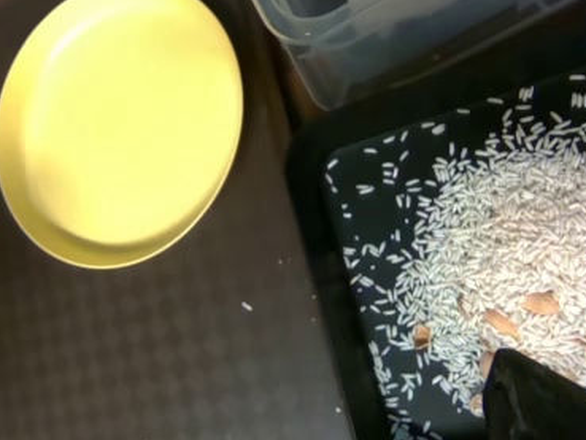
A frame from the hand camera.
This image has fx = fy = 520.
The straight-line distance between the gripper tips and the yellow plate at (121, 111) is 11 inches.
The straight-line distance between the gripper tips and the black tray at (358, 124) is 8 inches.
